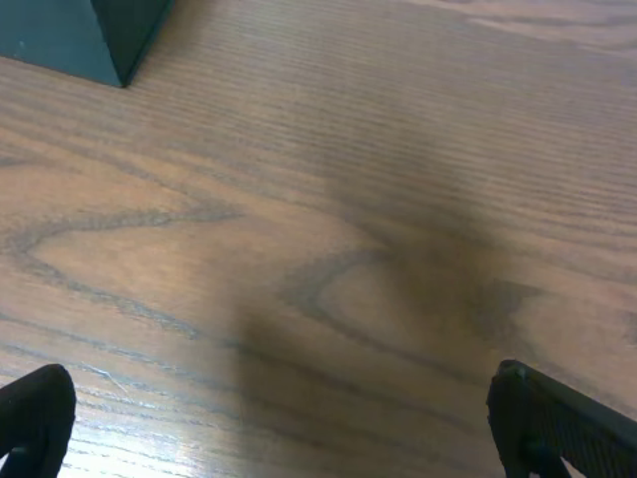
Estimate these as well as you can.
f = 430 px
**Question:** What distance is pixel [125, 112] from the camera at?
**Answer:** 230 mm from the camera.

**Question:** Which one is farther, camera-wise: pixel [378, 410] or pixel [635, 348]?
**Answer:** Pixel [635, 348], I'd say.

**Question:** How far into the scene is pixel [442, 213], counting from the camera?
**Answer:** Estimated at 238 mm.

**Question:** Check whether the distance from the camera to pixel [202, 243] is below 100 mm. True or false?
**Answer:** false

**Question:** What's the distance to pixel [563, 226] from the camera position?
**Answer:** About 248 mm.

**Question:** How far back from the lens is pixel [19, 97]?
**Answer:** It's about 222 mm away.

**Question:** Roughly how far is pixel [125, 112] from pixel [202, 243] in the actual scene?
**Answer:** That's roughly 91 mm.

